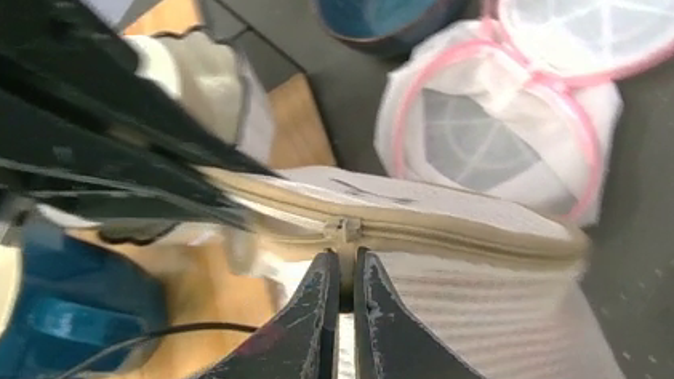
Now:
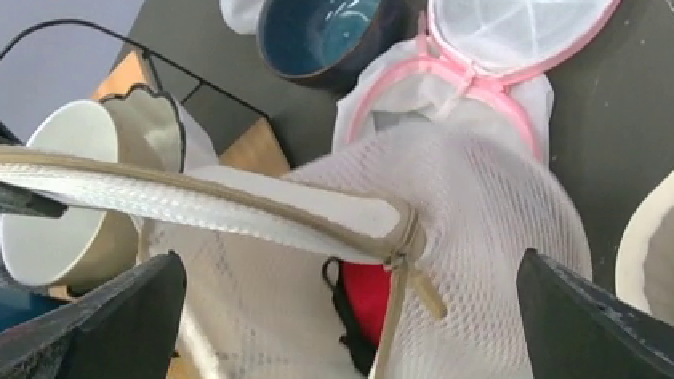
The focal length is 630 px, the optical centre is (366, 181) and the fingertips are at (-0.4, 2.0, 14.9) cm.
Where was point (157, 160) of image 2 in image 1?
[209, 107]
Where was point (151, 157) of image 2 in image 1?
[202, 102]
